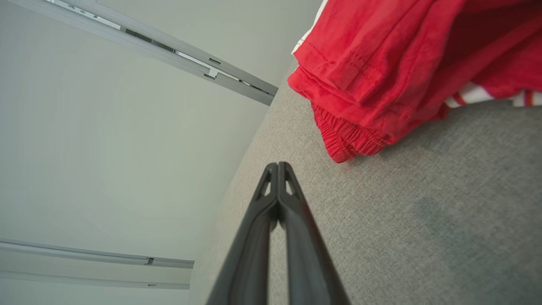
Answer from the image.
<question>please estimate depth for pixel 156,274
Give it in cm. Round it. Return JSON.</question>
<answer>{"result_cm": 92}</answer>
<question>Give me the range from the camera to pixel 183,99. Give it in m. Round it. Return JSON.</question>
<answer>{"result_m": 0.62}</answer>
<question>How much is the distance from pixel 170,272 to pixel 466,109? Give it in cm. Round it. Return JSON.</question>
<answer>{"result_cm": 118}</answer>
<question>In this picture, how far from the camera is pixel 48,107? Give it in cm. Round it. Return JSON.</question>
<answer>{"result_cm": 55}</answer>
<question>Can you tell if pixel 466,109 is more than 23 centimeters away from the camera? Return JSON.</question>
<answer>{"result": false}</answer>
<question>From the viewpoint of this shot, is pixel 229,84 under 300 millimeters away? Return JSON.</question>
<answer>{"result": false}</answer>
